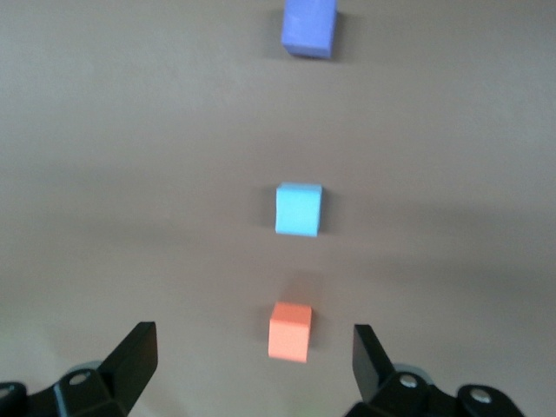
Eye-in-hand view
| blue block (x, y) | (x=298, y=208) |
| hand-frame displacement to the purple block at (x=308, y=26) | right 48 millimetres, up 252 millimetres, forward 271 millimetres |
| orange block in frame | 1 |
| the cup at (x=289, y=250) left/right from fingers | not visible |
